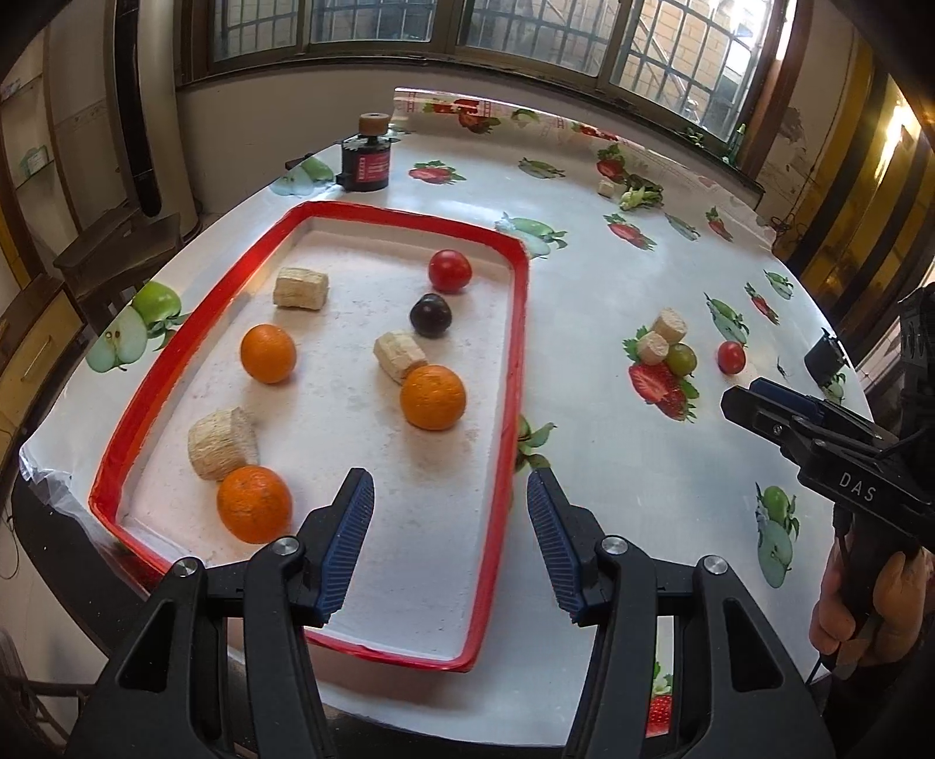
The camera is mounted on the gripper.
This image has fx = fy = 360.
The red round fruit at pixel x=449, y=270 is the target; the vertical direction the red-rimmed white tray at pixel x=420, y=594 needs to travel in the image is up.
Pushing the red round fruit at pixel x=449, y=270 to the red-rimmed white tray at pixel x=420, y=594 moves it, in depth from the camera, closer
